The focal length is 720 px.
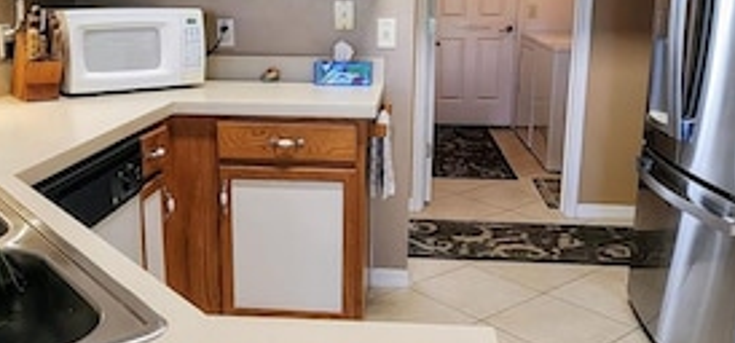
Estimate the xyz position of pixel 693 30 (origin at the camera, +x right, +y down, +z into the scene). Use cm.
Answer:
(97, -42, 216)

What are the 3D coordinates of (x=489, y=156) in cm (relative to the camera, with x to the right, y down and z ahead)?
(90, -11, 535)

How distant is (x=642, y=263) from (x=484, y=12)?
3.73 metres

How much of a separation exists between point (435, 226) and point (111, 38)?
6.59 feet

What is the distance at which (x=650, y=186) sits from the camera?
8.33 feet

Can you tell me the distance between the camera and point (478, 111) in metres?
6.34

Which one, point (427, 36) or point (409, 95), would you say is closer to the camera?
point (409, 95)

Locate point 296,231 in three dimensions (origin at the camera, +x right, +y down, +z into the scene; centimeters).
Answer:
(-24, 20, 243)

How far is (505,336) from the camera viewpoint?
267cm

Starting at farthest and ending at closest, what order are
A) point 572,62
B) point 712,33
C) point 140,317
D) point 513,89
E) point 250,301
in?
point 513,89
point 572,62
point 250,301
point 712,33
point 140,317

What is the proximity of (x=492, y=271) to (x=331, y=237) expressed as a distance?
109cm

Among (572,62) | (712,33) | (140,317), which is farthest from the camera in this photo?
(572,62)

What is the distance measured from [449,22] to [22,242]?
531 cm

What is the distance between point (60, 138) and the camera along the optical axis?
1.79m

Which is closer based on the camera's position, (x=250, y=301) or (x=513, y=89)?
(x=250, y=301)

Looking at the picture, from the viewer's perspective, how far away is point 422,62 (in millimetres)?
3927

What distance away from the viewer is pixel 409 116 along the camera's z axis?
294 cm

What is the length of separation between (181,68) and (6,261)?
5.16 ft

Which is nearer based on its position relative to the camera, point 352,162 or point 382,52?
point 352,162

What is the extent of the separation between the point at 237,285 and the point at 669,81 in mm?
1593

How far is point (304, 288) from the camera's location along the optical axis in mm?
2485

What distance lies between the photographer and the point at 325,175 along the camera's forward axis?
7.74ft

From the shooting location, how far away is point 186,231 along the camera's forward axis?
2429mm
